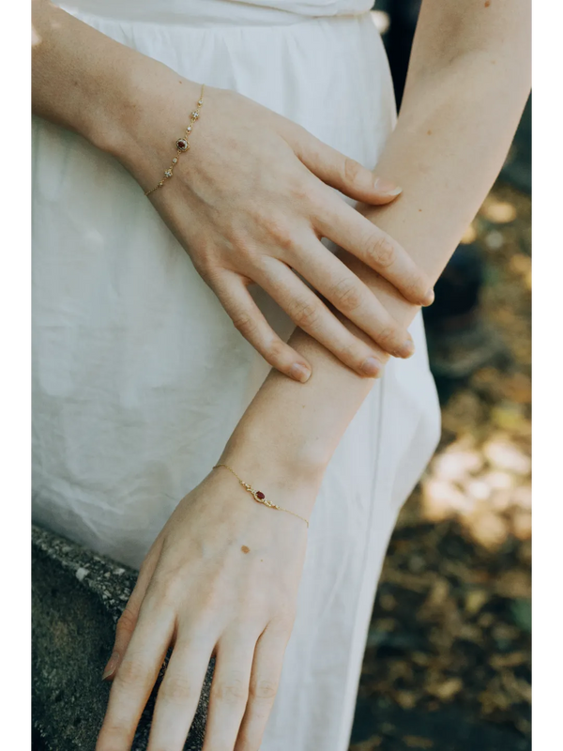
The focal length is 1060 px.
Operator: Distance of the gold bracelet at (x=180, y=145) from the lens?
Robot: The camera is 500 mm from the gold bracelet at (x=180, y=145).
